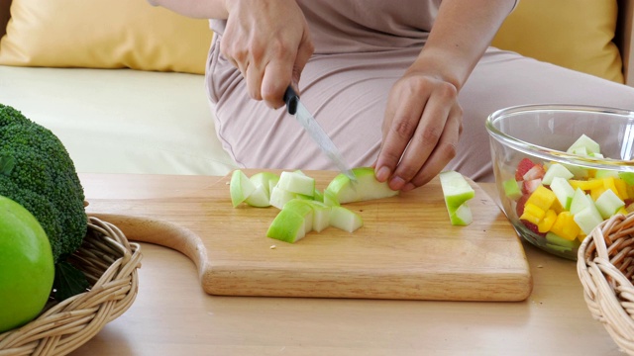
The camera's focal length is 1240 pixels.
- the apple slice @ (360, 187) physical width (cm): 3
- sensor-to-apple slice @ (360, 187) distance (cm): 119
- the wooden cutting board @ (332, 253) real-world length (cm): 38
